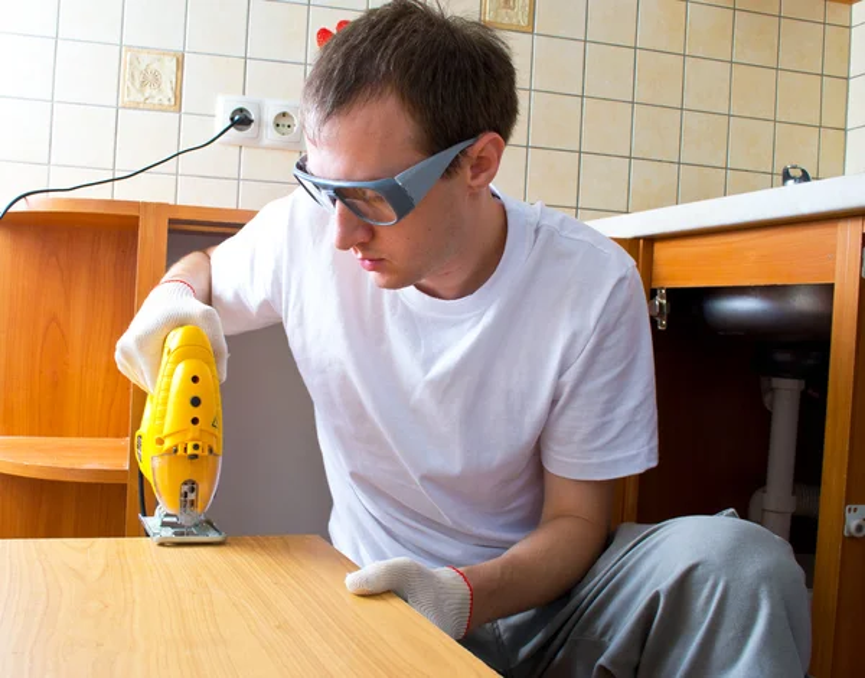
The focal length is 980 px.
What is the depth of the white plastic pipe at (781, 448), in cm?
181.7
